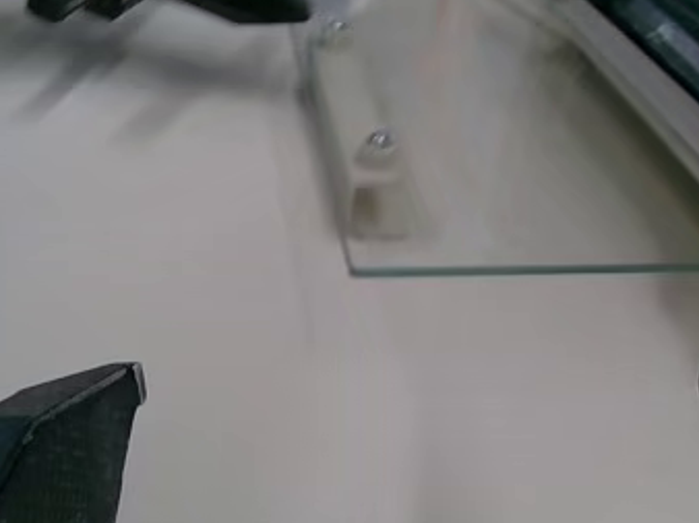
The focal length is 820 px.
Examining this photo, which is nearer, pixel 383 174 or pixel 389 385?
pixel 389 385

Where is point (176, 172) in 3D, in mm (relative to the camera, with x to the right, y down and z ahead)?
(-64, -33, 312)

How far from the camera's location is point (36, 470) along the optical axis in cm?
7.3

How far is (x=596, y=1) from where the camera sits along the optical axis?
43.4 cm

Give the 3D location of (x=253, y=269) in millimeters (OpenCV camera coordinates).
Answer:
(-31, 3, 267)

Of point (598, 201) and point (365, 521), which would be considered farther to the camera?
point (598, 201)

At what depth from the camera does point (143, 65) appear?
386mm

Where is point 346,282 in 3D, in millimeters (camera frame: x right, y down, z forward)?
(-1, 7, 264)

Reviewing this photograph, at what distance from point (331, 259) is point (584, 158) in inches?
5.22

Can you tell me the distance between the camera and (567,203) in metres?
0.311

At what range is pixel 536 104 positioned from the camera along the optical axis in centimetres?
38.7

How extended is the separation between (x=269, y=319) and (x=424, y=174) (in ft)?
0.343

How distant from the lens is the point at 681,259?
284 mm

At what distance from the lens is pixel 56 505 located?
7.6 cm

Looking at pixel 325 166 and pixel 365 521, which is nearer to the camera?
pixel 365 521

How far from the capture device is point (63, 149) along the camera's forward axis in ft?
1.047

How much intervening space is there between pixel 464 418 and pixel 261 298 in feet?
0.247

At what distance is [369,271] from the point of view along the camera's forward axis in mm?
269

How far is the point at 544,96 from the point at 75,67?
0.712ft

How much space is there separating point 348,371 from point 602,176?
15.7 cm

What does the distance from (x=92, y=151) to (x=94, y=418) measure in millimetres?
250
